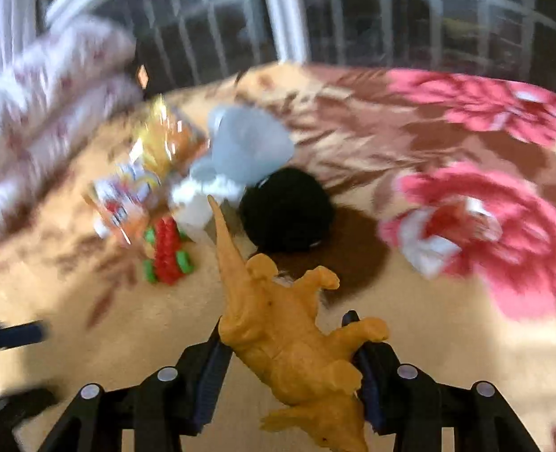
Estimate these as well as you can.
I want to know how far the surface at (340, 111) is from the camera. Give it in millimetres.
Roughly 354 millimetres.
What's the distance to the surface at (390, 374) from the camera position in millimetres?
I'd say 71 millimetres.
Estimate how far from the lens the surface at (167, 378) is. Give it in millimetres.
Somewhere near 69 millimetres.
Which is nearer to the camera, would you say: the surface at (139, 215) or the surface at (362, 449)?
Closer: the surface at (362, 449)
